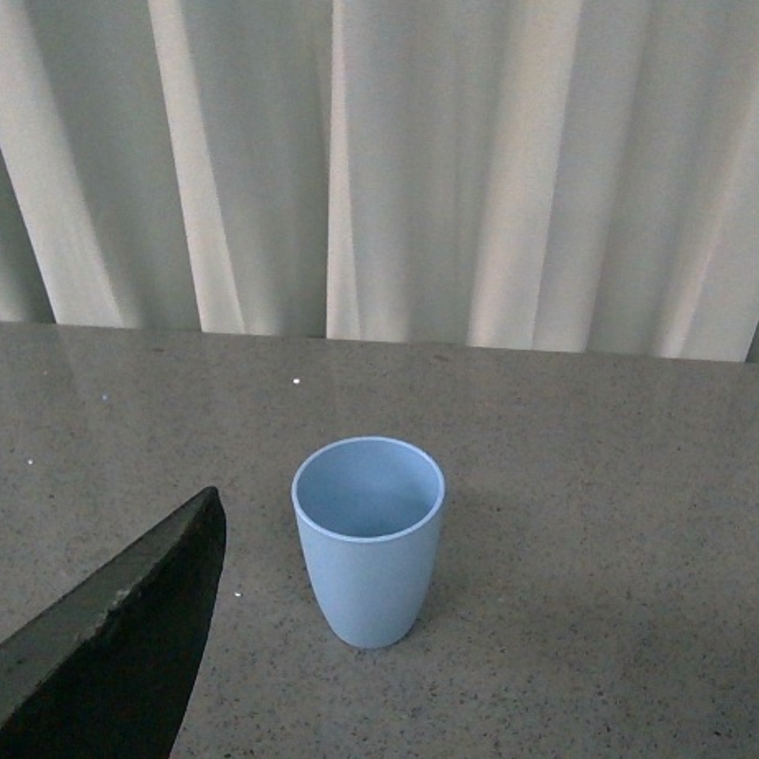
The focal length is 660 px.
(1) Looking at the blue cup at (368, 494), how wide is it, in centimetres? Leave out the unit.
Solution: 7.0
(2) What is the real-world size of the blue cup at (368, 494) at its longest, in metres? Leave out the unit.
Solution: 0.119
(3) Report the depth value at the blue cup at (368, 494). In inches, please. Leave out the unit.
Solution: 15.6
